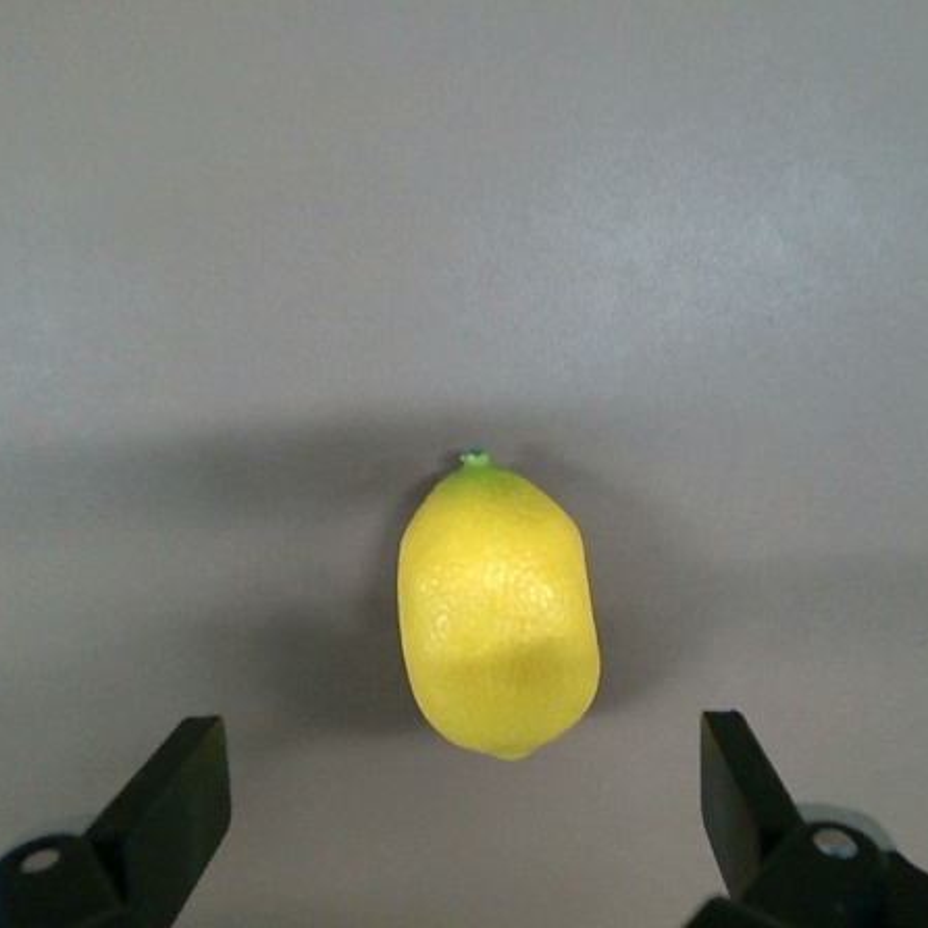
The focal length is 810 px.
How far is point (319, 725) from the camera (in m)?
0.28
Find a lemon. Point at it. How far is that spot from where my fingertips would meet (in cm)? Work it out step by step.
Where the fingertips would meet: pixel (465, 725), depth ≈ 16.4 cm
Lemon: pixel (498, 627), depth ≈ 21.3 cm
Forward = object depth − fingertip depth = 21.3 − 16.4 = 4.9 cm
Right of the fingertips ≈ 0.5 cm
Down from the fingertips ≈ -0.8 cm
Total distance = √(forward² + right² + down²) = √(4.9² + 0.5² + (-0.8)²) = 5.0 cm
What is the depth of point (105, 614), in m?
0.28
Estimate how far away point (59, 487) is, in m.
0.27
